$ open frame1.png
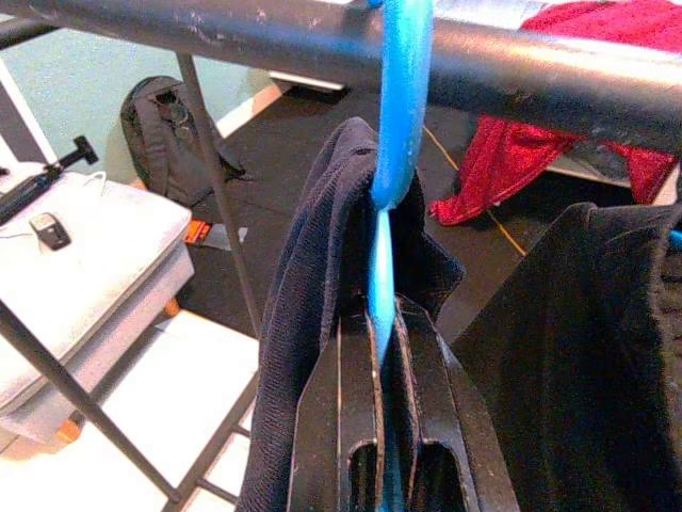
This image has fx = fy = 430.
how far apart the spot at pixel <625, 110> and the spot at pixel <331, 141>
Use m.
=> 0.088 metres
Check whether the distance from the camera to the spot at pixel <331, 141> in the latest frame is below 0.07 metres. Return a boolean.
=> False
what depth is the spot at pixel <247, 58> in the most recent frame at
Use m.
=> 0.153 metres
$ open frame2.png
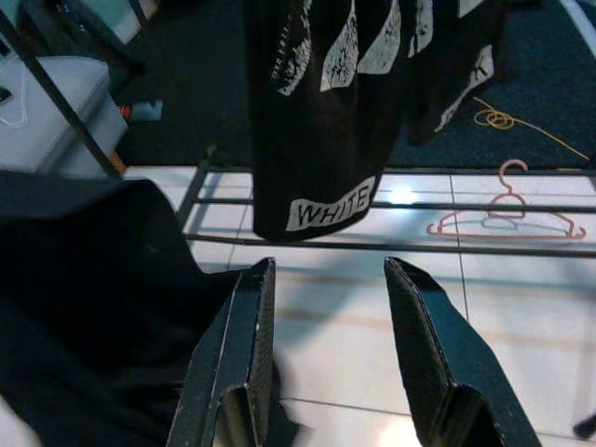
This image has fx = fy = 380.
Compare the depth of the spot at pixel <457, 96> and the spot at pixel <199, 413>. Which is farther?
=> The spot at pixel <457, 96>
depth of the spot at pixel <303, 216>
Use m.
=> 0.484 metres
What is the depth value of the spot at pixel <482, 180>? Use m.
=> 1.007 metres
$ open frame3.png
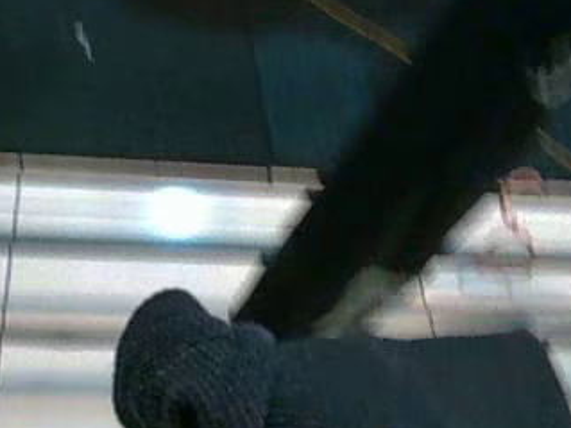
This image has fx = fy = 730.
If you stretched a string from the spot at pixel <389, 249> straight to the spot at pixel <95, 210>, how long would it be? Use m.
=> 0.655 metres
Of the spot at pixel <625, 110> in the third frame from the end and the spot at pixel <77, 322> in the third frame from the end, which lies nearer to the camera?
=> The spot at pixel <625, 110> in the third frame from the end
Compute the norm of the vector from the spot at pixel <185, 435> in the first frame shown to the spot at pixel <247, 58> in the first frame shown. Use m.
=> 1.014 metres
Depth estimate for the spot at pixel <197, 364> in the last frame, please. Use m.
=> 0.089 metres
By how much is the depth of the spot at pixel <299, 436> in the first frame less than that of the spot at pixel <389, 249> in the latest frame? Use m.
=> 0.367 metres
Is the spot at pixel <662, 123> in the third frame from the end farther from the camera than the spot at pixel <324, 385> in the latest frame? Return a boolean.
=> True
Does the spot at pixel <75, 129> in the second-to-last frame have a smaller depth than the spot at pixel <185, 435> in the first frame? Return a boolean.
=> True
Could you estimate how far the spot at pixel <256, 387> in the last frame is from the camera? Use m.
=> 0.086 metres
